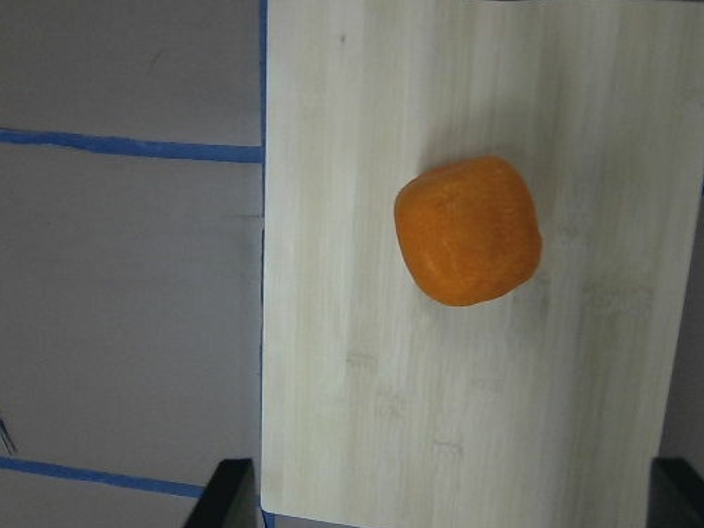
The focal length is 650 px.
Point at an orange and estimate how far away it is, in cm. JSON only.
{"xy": [469, 236], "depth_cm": 30.0}
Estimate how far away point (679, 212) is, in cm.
35.5
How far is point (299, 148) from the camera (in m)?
0.376
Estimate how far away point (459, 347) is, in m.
0.388
